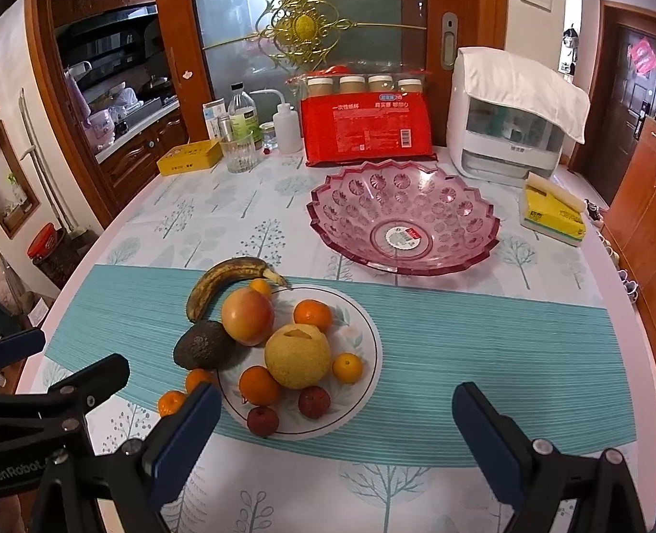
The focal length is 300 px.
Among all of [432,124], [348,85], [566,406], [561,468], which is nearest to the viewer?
[561,468]

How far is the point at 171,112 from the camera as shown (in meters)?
1.548

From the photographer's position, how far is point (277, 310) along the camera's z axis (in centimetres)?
37.5

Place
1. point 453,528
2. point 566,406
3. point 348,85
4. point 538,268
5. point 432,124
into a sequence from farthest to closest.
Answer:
point 432,124 > point 348,85 > point 538,268 > point 566,406 > point 453,528

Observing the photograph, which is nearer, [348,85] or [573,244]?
[573,244]

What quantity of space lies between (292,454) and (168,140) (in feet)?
6.456

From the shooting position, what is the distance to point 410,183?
491 mm

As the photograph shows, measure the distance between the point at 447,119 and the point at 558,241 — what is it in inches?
16.30

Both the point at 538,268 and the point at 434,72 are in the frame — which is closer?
the point at 538,268

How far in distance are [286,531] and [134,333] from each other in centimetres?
34.2

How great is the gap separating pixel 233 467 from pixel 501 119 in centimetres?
71.3

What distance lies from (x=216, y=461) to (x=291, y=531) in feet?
0.354

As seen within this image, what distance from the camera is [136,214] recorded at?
0.600 metres

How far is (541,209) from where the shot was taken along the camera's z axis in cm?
42.4

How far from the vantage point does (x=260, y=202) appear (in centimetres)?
55.2

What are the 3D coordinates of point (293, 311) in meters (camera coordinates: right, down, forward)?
(-0.041, 0.053, 0.341)

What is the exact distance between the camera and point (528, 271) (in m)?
0.387

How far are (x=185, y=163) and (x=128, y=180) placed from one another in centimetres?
98.1

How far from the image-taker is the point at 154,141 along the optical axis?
1.465 meters

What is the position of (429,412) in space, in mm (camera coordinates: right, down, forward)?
(107, 152, 267)

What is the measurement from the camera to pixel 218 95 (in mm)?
727

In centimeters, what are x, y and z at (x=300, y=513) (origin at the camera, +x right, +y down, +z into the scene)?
(-2.9, 23.1, 20.4)

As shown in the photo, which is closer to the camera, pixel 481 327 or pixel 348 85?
pixel 481 327
